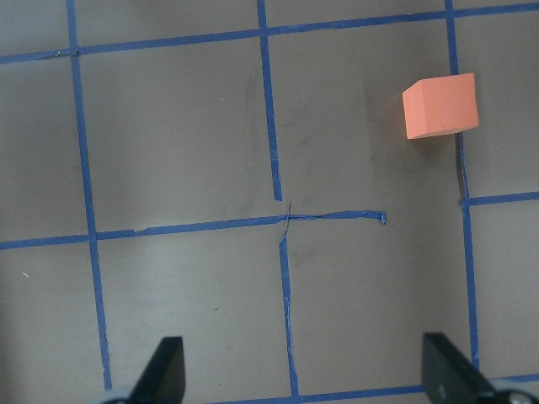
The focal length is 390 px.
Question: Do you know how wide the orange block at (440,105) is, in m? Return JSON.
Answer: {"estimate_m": 0.079}

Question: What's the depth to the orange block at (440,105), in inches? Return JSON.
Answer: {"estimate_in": 17.2}

